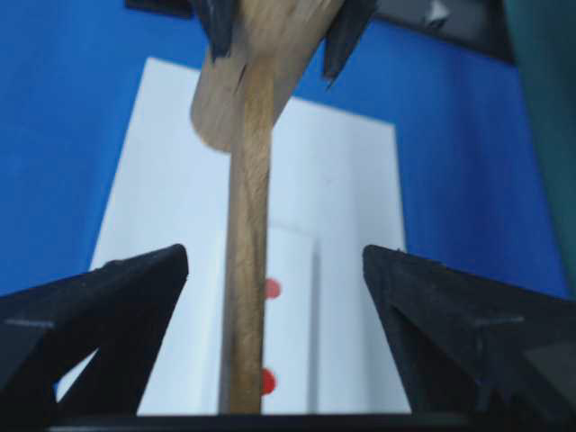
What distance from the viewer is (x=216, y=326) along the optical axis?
37.1 cm

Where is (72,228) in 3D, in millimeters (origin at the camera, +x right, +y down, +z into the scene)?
(-137, 2, 378)

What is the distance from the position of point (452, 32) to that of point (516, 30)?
0.224 feet

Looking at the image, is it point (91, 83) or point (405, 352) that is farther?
point (91, 83)

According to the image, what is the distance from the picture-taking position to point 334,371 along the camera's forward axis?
0.379 metres

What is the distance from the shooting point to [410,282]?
4.50 inches

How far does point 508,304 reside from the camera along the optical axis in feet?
0.296

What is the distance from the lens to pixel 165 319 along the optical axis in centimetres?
14.3

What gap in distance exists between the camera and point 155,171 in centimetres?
41.9

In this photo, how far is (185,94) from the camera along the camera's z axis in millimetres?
468

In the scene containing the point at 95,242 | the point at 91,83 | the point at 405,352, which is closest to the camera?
the point at 405,352

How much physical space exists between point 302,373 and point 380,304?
22.6cm

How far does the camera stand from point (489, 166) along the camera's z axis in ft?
1.767

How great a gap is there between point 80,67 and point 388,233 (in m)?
0.271

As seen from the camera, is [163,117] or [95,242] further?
[163,117]

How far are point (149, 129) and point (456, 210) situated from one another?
0.260m

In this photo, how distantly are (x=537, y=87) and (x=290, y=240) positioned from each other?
33.3 cm

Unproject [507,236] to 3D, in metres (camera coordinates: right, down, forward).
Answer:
(0.189, 0.010, 0.497)

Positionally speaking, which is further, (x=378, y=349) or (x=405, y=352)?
(x=378, y=349)

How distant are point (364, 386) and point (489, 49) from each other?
43.3 centimetres

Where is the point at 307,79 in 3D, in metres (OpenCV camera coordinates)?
(0.021, -0.130, 0.527)

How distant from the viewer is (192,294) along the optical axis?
1.237ft

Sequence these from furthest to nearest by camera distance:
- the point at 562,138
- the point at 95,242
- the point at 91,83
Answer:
the point at 562,138 → the point at 91,83 → the point at 95,242
